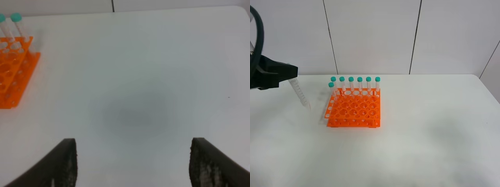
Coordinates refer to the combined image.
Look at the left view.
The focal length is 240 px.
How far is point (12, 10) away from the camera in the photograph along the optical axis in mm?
693

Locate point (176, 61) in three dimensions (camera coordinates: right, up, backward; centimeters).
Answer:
(11.3, 7.2, -53.6)

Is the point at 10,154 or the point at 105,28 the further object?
the point at 105,28

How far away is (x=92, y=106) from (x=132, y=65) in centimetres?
13.8

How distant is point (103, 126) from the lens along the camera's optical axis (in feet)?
1.43

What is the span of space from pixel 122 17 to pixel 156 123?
1.175 feet

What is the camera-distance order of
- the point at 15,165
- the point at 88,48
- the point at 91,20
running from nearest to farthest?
the point at 15,165 → the point at 88,48 → the point at 91,20

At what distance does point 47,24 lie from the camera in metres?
0.66

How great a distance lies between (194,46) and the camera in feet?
1.86

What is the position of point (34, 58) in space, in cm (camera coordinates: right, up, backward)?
(-21.0, 8.1, -55.2)

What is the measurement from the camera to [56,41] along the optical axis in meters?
0.61

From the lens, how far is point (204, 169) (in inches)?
4.27

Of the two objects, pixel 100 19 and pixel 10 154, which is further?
pixel 100 19

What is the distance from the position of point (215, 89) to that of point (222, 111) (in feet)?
0.18

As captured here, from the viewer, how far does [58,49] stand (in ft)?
1.94

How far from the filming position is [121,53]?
0.57 meters

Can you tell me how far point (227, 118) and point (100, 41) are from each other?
348 mm
